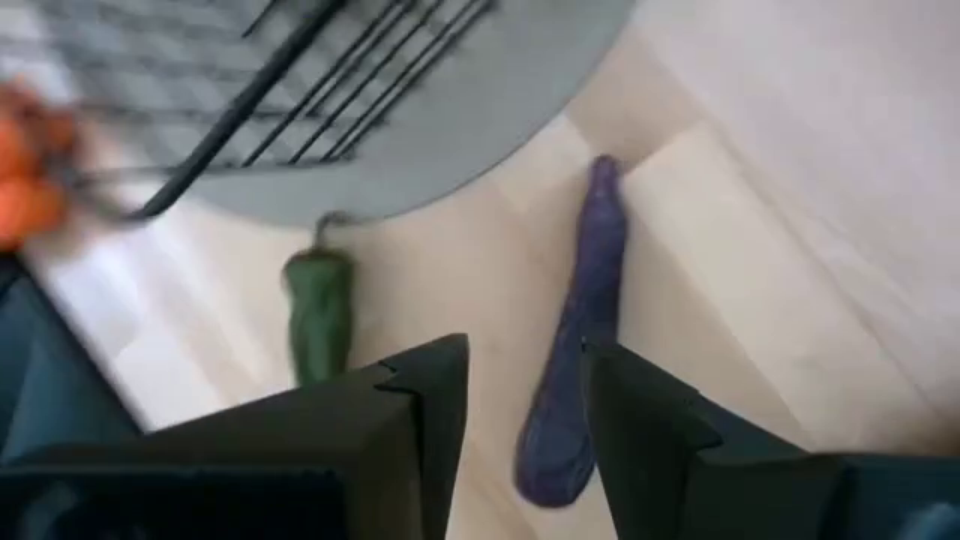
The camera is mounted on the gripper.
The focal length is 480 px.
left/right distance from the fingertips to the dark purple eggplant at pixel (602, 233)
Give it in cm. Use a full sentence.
I need to move sideways to line up with the dark purple eggplant at pixel (602, 233), and the move is 4.4cm right.
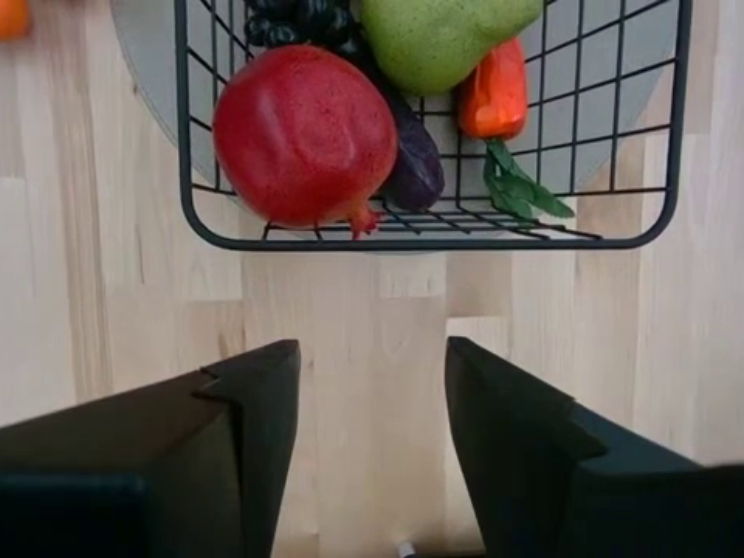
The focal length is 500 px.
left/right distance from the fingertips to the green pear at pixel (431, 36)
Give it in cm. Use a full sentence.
I need to move sideways to line up with the green pear at pixel (431, 36), and the move is 5.2cm right.
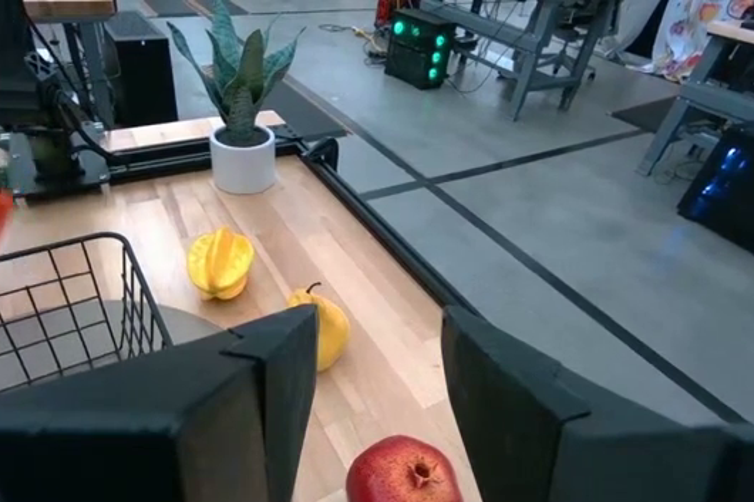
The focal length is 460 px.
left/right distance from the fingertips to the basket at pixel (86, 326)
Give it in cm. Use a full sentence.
I need to move sideways to line up with the basket at pixel (86, 326), and the move is 24.3cm left.
